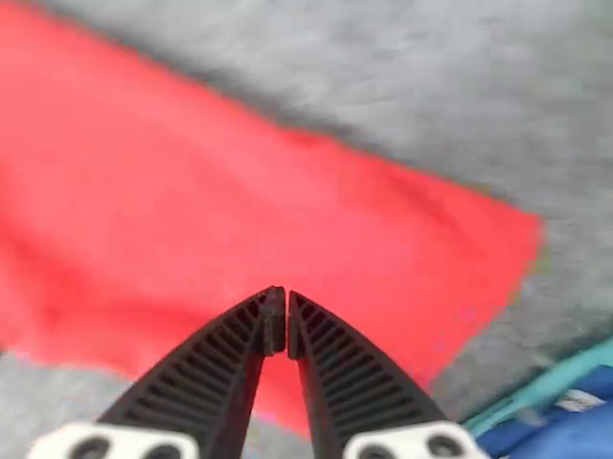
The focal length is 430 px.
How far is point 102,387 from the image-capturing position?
22.1cm

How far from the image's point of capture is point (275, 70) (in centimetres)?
16.4

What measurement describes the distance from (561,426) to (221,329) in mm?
170

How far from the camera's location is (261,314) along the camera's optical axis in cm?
11.9

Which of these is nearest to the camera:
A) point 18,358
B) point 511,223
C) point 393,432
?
point 393,432

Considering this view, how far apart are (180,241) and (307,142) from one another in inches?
2.82

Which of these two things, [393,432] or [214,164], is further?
[214,164]

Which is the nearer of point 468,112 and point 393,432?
point 393,432

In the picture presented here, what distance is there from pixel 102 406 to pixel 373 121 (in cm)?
19.9

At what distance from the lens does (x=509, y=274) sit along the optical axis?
0.197 m

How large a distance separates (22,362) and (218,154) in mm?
150

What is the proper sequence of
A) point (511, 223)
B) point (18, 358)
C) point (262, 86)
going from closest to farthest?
point (262, 86) < point (511, 223) < point (18, 358)

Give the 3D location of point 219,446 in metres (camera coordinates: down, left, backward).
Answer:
(0.039, 0.017, -0.078)

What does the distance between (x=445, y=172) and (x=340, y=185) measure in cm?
4.4

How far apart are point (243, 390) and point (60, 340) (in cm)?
15.6

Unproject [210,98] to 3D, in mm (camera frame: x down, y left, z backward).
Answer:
(-51, 41, -168)

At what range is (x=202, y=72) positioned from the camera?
164mm

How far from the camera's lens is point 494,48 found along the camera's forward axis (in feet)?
0.532

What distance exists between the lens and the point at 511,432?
20.8 cm

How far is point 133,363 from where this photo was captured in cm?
21.2

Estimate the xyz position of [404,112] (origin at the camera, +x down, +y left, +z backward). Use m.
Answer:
(-0.046, -0.035, -0.170)

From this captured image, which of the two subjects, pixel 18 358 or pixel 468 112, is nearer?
pixel 468 112

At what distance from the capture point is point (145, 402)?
8.4 centimetres
